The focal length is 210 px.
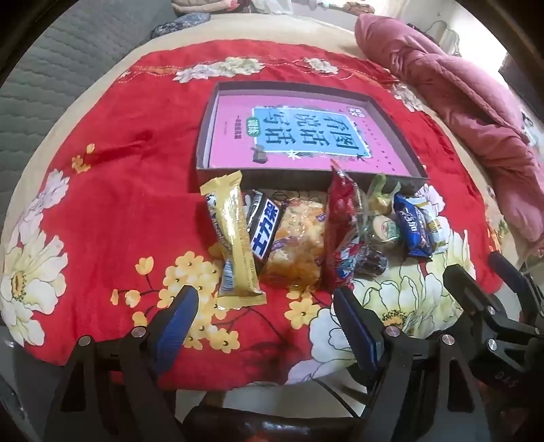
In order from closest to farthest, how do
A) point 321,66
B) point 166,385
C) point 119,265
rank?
point 166,385 < point 119,265 < point 321,66

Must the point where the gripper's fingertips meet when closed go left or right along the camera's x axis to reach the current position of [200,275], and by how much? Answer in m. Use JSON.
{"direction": "left", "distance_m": 0.057}

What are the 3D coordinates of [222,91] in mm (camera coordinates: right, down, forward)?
(-80, -253, 308)

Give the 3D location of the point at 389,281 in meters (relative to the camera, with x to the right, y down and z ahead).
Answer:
(0.127, 0.050, 0.189)

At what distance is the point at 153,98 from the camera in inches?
11.74

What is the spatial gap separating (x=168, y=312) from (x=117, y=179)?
0.22 metres

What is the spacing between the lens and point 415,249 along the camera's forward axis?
180mm

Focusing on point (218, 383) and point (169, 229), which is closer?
point (218, 383)

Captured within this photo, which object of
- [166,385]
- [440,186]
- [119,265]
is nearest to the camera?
[166,385]

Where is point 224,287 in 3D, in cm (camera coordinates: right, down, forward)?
(-3.4, 4.3, 16.1)

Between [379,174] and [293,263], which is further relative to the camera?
[379,174]

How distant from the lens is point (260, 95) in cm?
32.2

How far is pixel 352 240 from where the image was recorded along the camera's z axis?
0.15 metres

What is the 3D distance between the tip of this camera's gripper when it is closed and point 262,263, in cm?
5.6

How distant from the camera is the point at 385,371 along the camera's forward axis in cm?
5.2

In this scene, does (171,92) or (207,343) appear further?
(171,92)

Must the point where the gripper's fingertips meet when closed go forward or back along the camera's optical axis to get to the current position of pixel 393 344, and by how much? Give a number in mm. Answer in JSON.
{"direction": "back", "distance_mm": 68}

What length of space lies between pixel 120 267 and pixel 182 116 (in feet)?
0.80

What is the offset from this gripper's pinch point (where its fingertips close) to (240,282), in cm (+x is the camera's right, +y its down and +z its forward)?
(-2.1, 0.3, 2.7)

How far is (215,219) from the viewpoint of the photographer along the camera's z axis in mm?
164

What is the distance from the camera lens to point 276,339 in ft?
0.51

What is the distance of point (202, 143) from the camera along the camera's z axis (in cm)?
22.2

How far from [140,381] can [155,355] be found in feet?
0.05

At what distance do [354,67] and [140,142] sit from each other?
0.59 metres

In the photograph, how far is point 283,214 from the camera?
197 mm

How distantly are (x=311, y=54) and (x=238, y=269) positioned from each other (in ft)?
2.13

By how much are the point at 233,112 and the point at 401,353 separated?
13.73 inches
